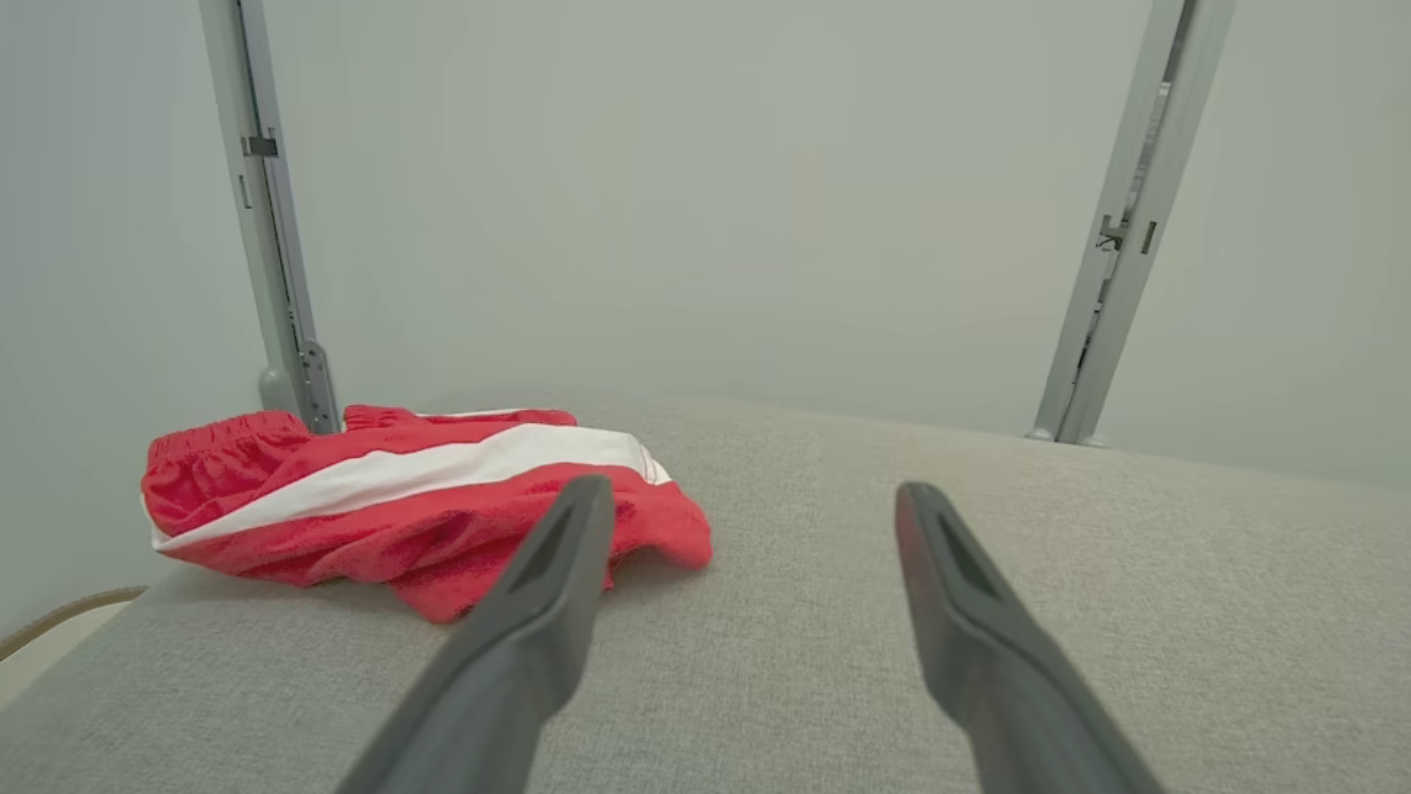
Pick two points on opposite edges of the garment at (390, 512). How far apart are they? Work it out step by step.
Real span ~ 25.2 cm
Edges: (147, 508), (704, 519)
Span in pixels = sqrt((704 - 147)**2 + (519 - 508)**2) = 557 px
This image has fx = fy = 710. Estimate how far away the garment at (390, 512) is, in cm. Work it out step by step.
Depth = focal length * real span / span in pixels = 710 * 25.2 / 557 = 32.1 cm
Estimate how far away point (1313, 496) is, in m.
0.49
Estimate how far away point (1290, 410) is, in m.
0.84
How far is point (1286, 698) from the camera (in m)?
0.30
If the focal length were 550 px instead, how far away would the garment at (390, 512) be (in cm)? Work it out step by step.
Depth = focal length * real span / span in pixels = 550 * 25.2 / 557 = 24.9 cm
